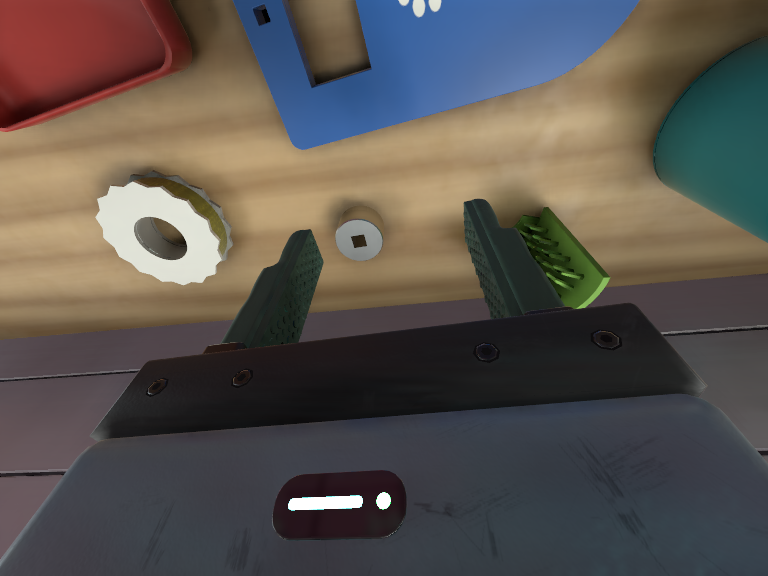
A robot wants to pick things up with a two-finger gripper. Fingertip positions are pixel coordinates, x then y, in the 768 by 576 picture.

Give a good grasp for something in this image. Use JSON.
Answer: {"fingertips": [[325, 221], [395, 235]]}

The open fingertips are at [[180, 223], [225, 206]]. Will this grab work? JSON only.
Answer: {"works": true}

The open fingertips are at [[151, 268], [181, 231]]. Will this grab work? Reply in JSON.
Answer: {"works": true}

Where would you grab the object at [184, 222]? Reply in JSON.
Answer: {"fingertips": [[114, 157], [171, 229]]}

